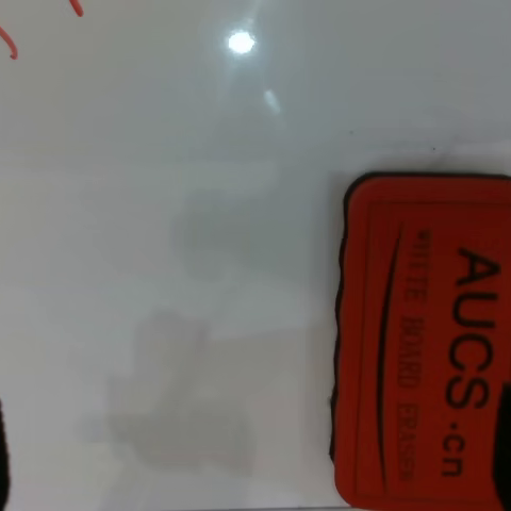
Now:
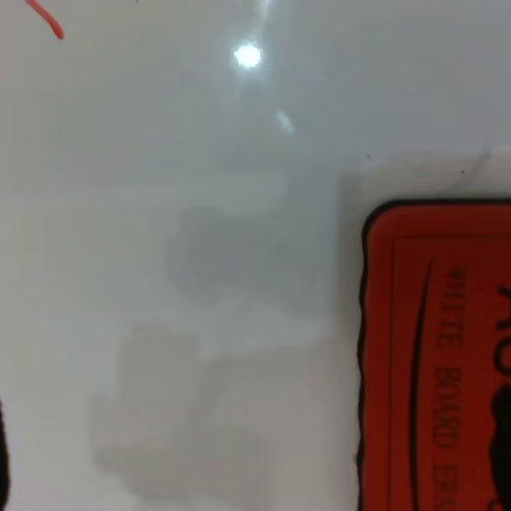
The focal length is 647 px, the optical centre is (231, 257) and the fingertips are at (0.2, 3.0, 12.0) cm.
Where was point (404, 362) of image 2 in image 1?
[375, 314]
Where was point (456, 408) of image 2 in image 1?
[418, 353]
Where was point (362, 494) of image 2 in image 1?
[334, 433]
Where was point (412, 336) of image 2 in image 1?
[383, 292]
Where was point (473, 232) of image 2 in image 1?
[439, 201]
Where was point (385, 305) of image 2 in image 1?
[362, 265]
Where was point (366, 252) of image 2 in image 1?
[347, 216]
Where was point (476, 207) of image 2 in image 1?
[442, 180]
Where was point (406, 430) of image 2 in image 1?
[374, 374]
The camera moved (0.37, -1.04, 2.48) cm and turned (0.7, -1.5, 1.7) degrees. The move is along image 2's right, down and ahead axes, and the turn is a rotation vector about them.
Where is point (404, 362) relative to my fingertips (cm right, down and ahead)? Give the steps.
In image 1: (375, 314)
Lens distortion: small
With the camera's turn undone = (375, 314) rotated by (-0.7, 1.5, -1.7) degrees = (395, 318)
Parallax in y = 318 − 362 = -44 px
Pixels from centre = 318 − 257 = 61 px
Depth = (focal length × move down − pixels from centre × move ahead) / parallax = (647 × (-1.04) − 61 × 2.48) / (-44) = (-672.88 − 151.28) / (-44) = -824.16 / (-44) = 18.7 cm
Right of the camera = (x − centre x) × depth / focal length = (404 − 231) × 18.7 / 647 = 5.0 cm
Down from the camera = (y − centre y) × depth / focal length = (362 − 257) × 18.7 / 647 = 3.0 cm
From the fingertips = (right, down, depth) − fingertips = (5.0, 3.0, 18.7) − (0.2, 3.0, 12.0) = (4.8, 0.0, 6.7) cm
Would closing now pinch that exact spot? no
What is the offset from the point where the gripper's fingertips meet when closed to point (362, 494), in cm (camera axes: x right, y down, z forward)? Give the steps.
In image 1: (334, 433)
Lens distortion: small
With the camera's turn undone = (334, 433) rotated by (-0.7, 1.5, -1.7) degrees = (357, 439)
Parallax in y = 439 − 494 = -55 px
Pixels from centre = 439 − 257 = 182 px
Depth = (focal length × move down − pixels from centre × move ahead) / parallax = (647 × (-1.04) − 182 × 2.48) / (-55) = (-672.88 − 451.36) / (-55) = -1124.24 / (-55) = 20.4 cm
Right of the camera = (x − centre x) × depth / focal length = (362 − 231) × 20.4 / 647 = 4.1 cm
Down from the camera = (y − centre y) × depth / focal length = (494 − 257) × 20.4 / 647 = 7.5 cm
From the fingertips = (right, down, depth) − fingertips = (4.1, 7.5, 20.4) − (0.2, 3.0, 12.0) = (3.9, 4.5, 8.4) cm
Would closing now pinch that exact spot? no
